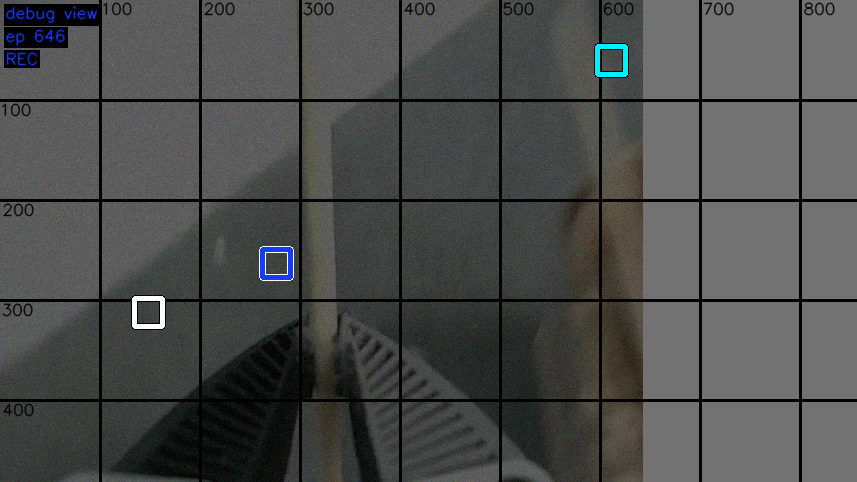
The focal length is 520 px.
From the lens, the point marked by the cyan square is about 429 mm away.
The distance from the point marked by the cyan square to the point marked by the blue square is 324 mm.
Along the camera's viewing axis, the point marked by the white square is 448 mm out.
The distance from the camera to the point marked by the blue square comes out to 434 mm.
